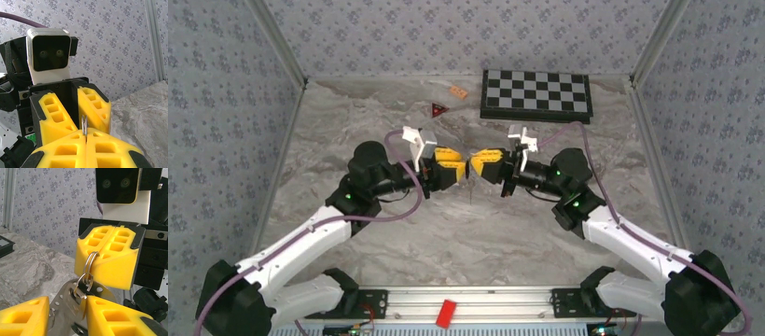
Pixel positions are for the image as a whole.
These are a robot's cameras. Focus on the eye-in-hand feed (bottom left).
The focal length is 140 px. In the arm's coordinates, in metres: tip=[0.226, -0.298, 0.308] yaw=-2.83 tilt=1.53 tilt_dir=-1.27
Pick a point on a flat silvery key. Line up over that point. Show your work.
Flat silvery key: pixel (67, 305)
Where the gripper would land: (60, 321)
Error right in the picture ≈ 0.002 m
Error up in the picture ≈ 0.007 m
Picture right, in the arm's axes = (cos(yaw), sin(yaw)) = (cos(-2.83), sin(-2.83)) = (-0.952, -0.307)
Picture up, in the arm's axes = (-sin(yaw), cos(yaw)) = (0.307, -0.952)
Move = error right × picture right + error up × picture up = 0.002 × (-0.952, -0.307) + 0.007 × (0.307, -0.952) = (0.000, -0.007) m
Target = tip + move = (0.226, -0.298) + (0.000, -0.007) = (0.226, -0.305) m
Distance to move = √(0.000² + (-0.007)²) = 0.007 m
Lined up to begin with (within 0.02 m)? 0.007 < 0.02, so yes
